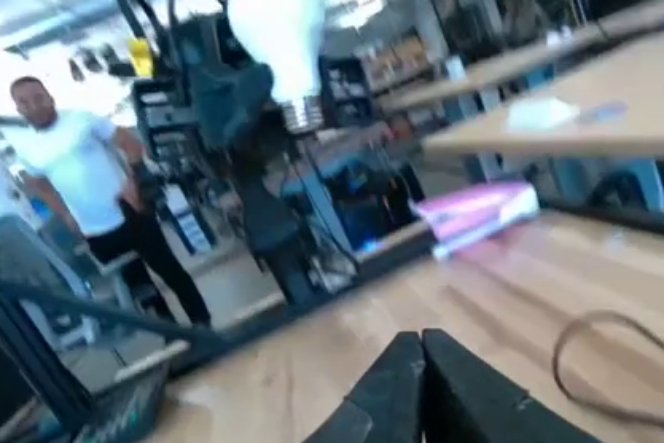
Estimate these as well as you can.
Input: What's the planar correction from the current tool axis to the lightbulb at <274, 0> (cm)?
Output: left: 8.8 centimeters / up: 10.3 centimeters
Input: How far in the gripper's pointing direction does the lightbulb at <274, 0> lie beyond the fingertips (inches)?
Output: ~13.5 inches
